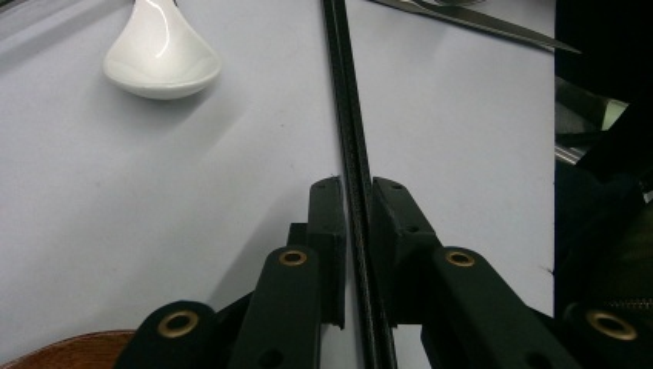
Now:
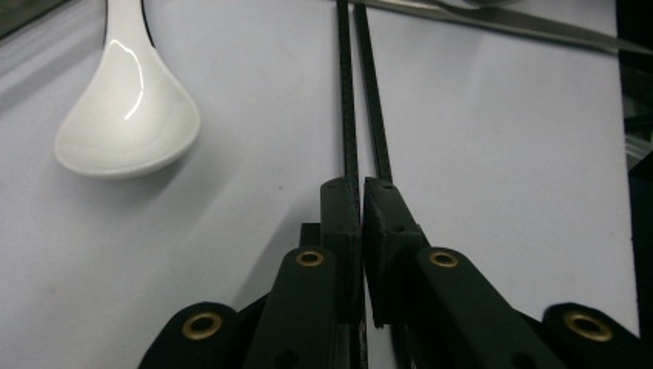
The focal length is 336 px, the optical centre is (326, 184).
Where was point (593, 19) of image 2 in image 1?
[537, 22]
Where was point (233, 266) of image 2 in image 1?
[244, 177]
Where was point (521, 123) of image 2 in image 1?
[475, 95]
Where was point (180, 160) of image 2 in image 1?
[201, 95]
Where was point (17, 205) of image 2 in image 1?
[62, 119]
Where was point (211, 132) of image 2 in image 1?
[224, 79]
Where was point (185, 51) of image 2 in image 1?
[200, 15]
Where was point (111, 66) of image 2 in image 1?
[142, 17]
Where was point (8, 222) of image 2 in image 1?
[56, 130]
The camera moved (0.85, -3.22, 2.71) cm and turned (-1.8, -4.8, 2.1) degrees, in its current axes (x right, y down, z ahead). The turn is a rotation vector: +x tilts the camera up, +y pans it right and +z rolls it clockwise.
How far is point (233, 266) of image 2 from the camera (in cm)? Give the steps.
Same point in image 1: (244, 177)
Lens distortion: small
Corrected for the turn = (244, 177) rotated by (1.8, 4.8, -2.1) degrees = (273, 169)
Shift in y = 169 - 266 = -97 px
Pixels from centre = 169 - 184 = -15 px
Depth = (focal length * move down - pixels from centre * move ahead) / shift = (336 * (-3.22) - (-15) * 2.71) / (-97) = (-1081.92 - (-40.65)) / (-97) = -1041.27 / (-97) = 10.7 cm
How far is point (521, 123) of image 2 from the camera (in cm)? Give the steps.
Same point in image 1: (475, 95)
Lens distortion: small
Corrected for the turn = (475, 95) rotated by (1.8, 4.8, -2.1) degrees = (508, 73)
Shift in y = 73 - 123 = -50 px
Pixels from centre = 73 - 184 = -111 px
Depth = (focal length * move down - pixels from centre * move ahead) / shift = (336 * (-3.22) - (-111) * 2.71) / (-50) = (-1081.92 - (-300.81)) / (-50) = -781.11 / (-50) = 15.6 cm
